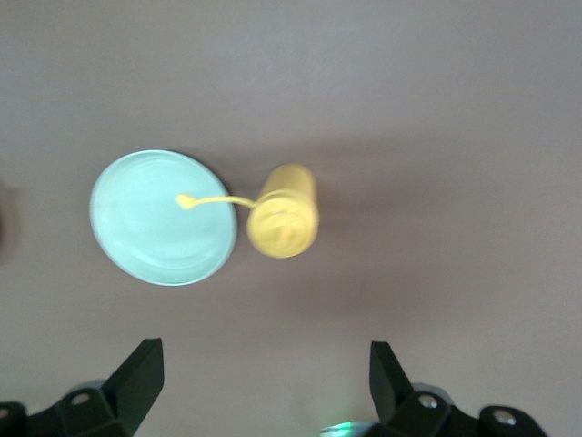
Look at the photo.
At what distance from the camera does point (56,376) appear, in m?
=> Approx. 0.622 metres
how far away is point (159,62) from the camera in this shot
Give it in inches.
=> Approx. 17.3 inches
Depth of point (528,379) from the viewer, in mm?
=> Approx. 589 millimetres
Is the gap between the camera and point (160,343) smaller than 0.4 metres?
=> Yep
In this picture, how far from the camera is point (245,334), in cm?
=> Approx. 57.6 centimetres
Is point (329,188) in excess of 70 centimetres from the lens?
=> Nope
